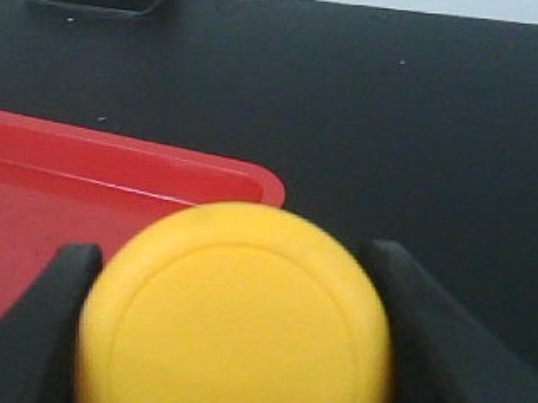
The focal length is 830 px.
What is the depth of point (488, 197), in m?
0.591
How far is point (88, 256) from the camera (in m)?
0.112
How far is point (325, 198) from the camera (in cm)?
58.7
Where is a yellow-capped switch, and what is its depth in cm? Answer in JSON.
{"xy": [231, 371], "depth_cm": 9.6}
